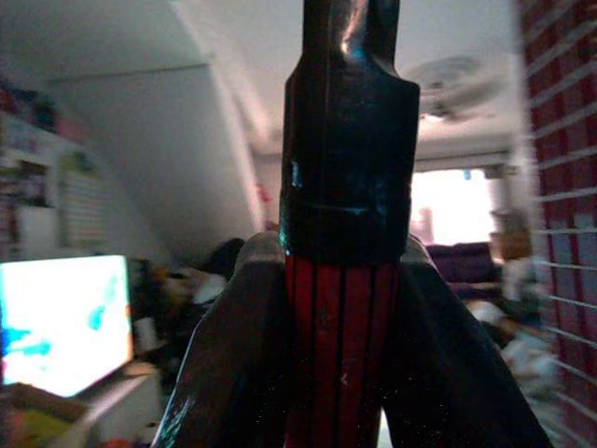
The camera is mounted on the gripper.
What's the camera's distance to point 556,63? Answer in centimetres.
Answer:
57.4 centimetres.
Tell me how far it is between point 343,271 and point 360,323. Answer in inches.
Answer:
0.4 inches.
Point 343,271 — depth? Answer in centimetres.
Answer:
6.3 centimetres.
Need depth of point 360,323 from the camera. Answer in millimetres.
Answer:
66 millimetres.
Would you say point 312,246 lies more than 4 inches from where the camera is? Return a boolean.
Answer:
False
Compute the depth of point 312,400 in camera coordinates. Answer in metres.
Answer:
0.071 metres.
